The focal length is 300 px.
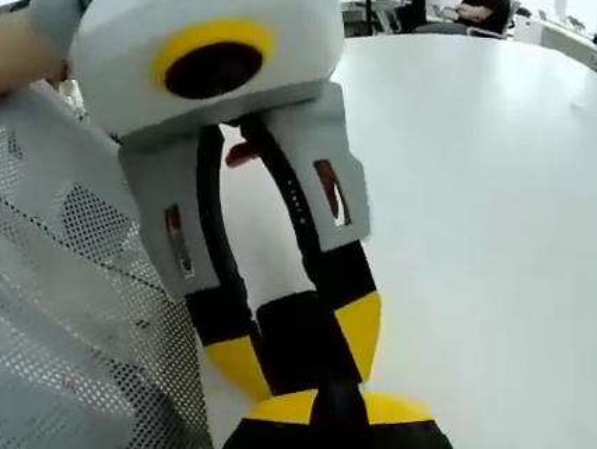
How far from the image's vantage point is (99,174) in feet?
0.629

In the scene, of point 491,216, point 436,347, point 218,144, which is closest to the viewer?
point 218,144

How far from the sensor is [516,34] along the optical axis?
1977 millimetres

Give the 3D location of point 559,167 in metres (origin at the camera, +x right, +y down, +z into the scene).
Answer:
(0.261, -0.070, 0.209)

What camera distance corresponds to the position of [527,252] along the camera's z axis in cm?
15.8

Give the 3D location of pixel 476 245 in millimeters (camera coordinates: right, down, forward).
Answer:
(118, 12, 172)

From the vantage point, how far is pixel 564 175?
20.0cm

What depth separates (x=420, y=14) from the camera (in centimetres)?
174.2

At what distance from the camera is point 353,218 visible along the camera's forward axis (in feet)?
0.351

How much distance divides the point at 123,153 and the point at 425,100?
0.348 metres

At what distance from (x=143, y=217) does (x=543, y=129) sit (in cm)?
40.5

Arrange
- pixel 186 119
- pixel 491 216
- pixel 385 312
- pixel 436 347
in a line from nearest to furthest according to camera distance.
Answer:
pixel 186 119 → pixel 436 347 → pixel 385 312 → pixel 491 216

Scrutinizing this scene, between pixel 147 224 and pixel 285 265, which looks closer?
pixel 147 224

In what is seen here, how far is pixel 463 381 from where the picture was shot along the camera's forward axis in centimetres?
11.8

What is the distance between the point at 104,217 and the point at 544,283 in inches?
12.38

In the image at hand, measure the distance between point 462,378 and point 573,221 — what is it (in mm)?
172

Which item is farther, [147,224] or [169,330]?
[169,330]

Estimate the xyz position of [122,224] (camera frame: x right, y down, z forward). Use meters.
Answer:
(-0.138, -0.004, 0.201)

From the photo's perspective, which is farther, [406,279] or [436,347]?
[406,279]

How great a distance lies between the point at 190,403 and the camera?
0.142m

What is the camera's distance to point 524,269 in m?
0.151

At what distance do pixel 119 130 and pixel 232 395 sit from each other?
0.138 meters

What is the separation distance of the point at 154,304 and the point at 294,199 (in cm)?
13.9
